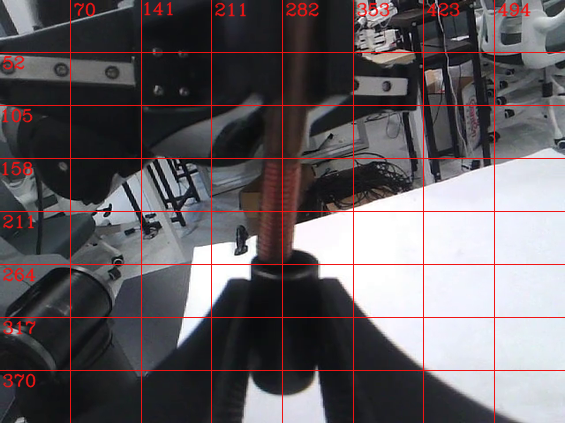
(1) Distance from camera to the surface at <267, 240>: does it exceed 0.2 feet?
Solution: Yes
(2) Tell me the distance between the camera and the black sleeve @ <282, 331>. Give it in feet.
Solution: About 0.3 feet
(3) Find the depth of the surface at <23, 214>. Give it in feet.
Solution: About 7.1 feet
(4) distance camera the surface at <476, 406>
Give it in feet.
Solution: About 0.2 feet
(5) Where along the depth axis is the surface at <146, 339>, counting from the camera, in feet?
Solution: About 1.8 feet
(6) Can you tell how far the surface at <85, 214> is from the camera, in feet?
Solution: About 6.9 feet
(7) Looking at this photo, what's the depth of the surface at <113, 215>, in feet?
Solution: About 8.8 feet
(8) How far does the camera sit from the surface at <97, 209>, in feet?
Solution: About 8.2 feet
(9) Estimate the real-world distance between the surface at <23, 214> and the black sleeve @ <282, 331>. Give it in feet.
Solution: About 8.0 feet
